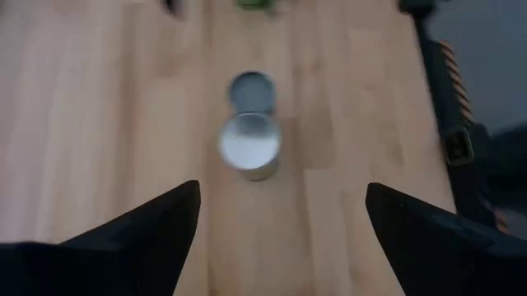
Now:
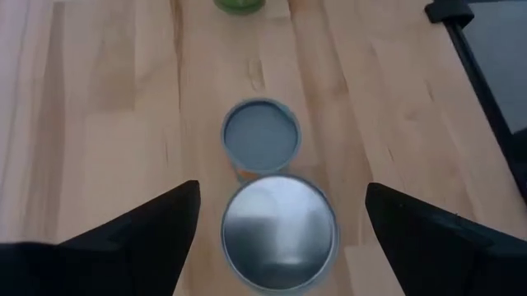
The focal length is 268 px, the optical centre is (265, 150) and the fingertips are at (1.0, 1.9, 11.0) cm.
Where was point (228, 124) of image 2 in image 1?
[233, 87]
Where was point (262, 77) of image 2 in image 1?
[262, 55]
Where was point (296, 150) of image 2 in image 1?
[271, 101]
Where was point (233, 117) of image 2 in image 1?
[236, 82]
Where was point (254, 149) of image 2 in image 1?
[246, 102]
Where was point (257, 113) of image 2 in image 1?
[251, 80]
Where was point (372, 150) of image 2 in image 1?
[335, 111]
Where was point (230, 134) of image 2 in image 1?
[234, 93]
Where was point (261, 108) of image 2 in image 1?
[253, 76]
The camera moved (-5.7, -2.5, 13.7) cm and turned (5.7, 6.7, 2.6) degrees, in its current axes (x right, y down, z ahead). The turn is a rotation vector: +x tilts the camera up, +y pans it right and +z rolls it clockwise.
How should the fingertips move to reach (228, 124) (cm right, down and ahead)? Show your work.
Match in image 1: (233, 87)
Lens distortion: small
Corrected for the turn = (233, 87) rotated by (-5.7, -6.7, -2.6) degrees = (199, 116)
Parallax in x = 199 − 228 = -29 px
Pixels from centre = 199 − 265 = -66 px
Depth = (focal length × move right − pixels from centre × move ahead) ÷ parallax = (268 × (-5.7) − (-66) × 13.7) ÷ (-29) = (-1527.6 − (-904.2)) ÷ (-29) = -623.4 ÷ (-29) = 21.5 cm
Right of the camera = (x − centre x) × depth ÷ focal length = (228 − 265) × 21.5 ÷ 268 = -3.0 cm
Down from the camera = (y − centre y) × depth ÷ focal length = (124 − 150) × 21.5 ÷ 268 = -2.1 cm
Offset = (right, down, depth) − fingertips = (-3.0, -2.1, 21.5) − (1.0, 1.9, 11.0) = (-4.0, -4.0, 10.5) cm
Would closing now pinch that exact spot? no
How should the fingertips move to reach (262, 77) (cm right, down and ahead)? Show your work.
Match in image 1: (262, 55)
Lens distortion: small
Corrected for the turn = (262, 55) rotated by (-5.7, -6.7, -2.6) degrees = (227, 84)
Parallax in x = 227 − 262 = -35 px
Pixels from centre = 227 − 265 = -38 px
Depth = (focal length × move right − pixels from centre × move ahead) ÷ parallax = (268 × (-5.7) − (-38) × 13.7) ÷ (-35) = (-1527.6 − (-520.6)) ÷ (-35) = -1007 ÷ (-35) = 28.8 cm
Right of the camera = (x − centre x) × depth ÷ focal length = (262 − 265) × 28.8 ÷ 268 = -0.3 cm
Down from the camera = (y − centre y) × depth ÷ focal length = (77 − 150) × 28.8 ÷ 268 = -7.8 cm
Offset = (right, down, depth) − fingertips = (-0.3, -7.8, 28.8) − (1.0, 1.9, 11.0) = (-1.3, -9.7, 17.8) cm
Would closing now pinch that exact spot? no
